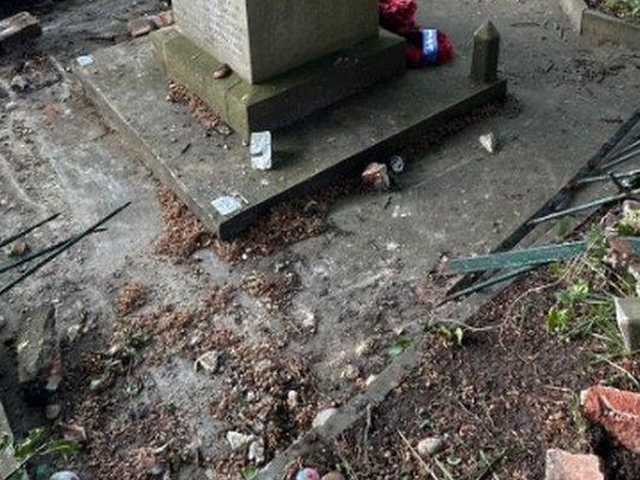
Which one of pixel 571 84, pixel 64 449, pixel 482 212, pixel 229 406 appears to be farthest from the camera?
pixel 571 84

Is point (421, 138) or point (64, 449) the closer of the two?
point (64, 449)

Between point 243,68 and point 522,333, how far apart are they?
2.64 meters

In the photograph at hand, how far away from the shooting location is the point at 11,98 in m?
5.55

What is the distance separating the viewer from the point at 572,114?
4999mm

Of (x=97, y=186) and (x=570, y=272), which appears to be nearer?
(x=570, y=272)

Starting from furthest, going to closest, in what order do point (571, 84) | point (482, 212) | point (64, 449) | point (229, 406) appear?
point (571, 84), point (482, 212), point (229, 406), point (64, 449)

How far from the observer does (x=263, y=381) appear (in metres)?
3.25

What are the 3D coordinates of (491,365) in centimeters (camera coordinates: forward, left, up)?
(276, -65, -47)

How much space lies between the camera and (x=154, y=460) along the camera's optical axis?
2954 millimetres

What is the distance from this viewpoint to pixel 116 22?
21.6ft

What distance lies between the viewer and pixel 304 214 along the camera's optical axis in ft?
13.9

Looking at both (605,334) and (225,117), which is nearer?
(605,334)

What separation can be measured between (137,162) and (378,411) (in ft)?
9.14

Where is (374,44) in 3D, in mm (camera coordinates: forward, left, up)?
(5040, -370, 1333)

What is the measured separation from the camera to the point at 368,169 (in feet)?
14.6

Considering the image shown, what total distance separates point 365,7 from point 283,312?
235 centimetres

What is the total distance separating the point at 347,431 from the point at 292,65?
2.78 metres

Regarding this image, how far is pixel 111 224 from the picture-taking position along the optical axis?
4328 millimetres

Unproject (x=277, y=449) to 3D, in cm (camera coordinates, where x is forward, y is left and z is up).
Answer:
(295, 17, -85)

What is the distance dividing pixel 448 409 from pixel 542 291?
690 mm

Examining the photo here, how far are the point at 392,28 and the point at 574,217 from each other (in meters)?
2.25

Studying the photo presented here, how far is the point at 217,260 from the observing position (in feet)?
13.2
